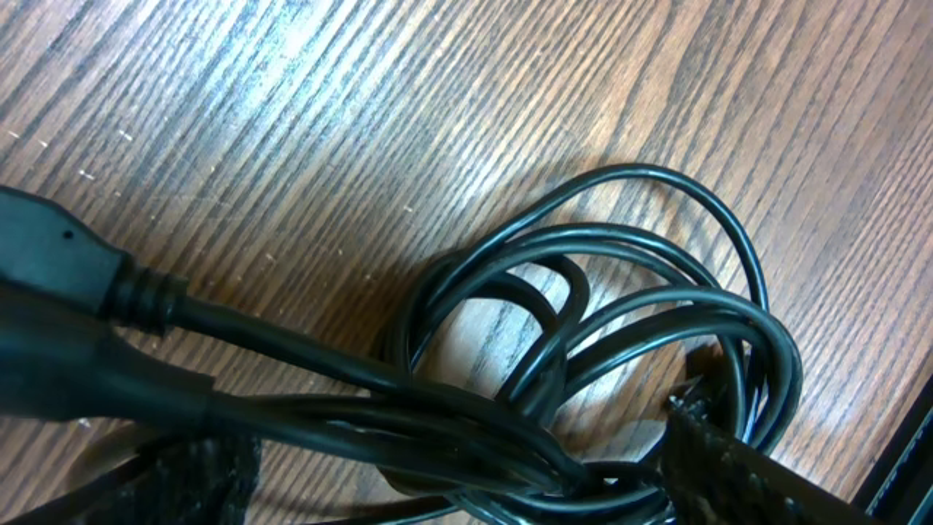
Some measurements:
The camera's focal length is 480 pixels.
Q1. how far left right up down to get on the plug located at (60,261)
Measure in inches.
A1. Left: 1.9 inches, up: 1.9 inches.

